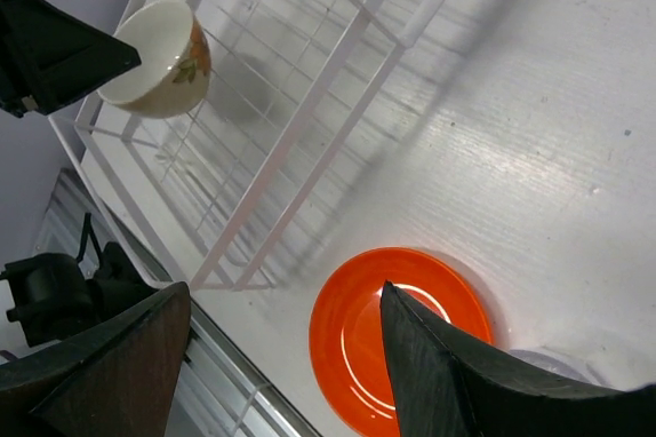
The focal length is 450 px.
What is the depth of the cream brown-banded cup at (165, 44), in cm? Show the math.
Physical span ≈ 10.7 cm
Endpoints: (145, 115), (179, 0)
Apparent span = √((179 − 145)² + (115 − 0)²) = 120 px
Depth = focal length × physical span / apparent span = 450 × 10.7 / 120 = 40.1 cm
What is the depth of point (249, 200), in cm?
33.6
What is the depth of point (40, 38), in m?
0.276
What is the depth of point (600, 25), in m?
0.294
